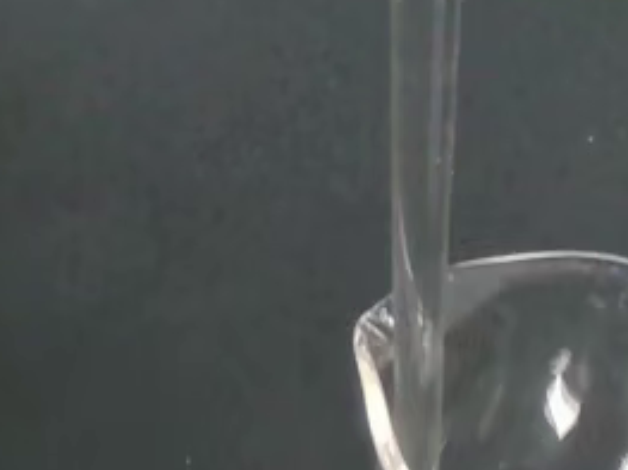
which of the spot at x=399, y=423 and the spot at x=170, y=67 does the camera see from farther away The spot at x=170, y=67.
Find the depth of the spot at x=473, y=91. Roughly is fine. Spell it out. Four hundred thirty-two millimetres.
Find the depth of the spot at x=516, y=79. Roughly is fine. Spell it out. Four hundred thirty-five millimetres.
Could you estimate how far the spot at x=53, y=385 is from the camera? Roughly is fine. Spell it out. Three hundred sixty-two millimetres.
